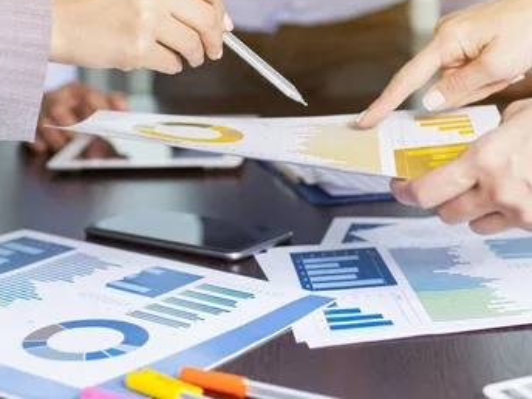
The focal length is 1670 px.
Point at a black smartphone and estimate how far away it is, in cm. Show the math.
Pixel: (190, 234)
Edge pixels: (87, 228), (289, 238)
Size in pixels = √((289 − 87)² + (238 − 228)²) = 202 px
True size ≈ 13.9 cm
Depth = focal length × true size / size in pixels = 1670 × 13.9 / 202 = 114.9 cm
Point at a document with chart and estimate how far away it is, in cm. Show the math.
Pixel: (313, 138)
Edge pixels: (68, 129), (492, 129)
Size in pixels = 492 − 68 = 424 px
True size ≈ 27.7 cm
Depth = focal length × true size / size in pixels = 1670 × 27.7 / 424 = 109.1 cm
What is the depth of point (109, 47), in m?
1.069
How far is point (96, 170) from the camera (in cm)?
135.7
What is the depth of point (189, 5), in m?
1.074
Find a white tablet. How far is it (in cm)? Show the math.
Pixel: (132, 156)
Edge pixels: (56, 153), (242, 160)
Size in pixels = √((242 − 56)² + (160 − 153)²) = 186 px
True size ≈ 15.4 cm
Depth = focal length × true size / size in pixels = 1670 × 15.4 / 186 = 138.3 cm
